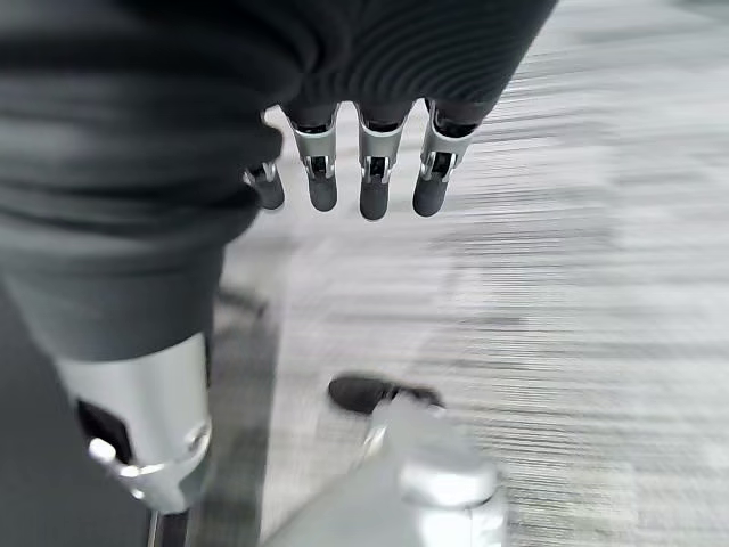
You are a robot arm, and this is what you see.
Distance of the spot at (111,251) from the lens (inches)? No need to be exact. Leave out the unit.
2

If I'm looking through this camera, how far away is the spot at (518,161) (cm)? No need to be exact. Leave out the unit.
63

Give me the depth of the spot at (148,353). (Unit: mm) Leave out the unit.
68

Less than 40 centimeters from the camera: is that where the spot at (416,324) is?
no

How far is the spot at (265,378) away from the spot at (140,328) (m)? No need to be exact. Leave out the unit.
0.60

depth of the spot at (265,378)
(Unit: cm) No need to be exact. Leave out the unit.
63

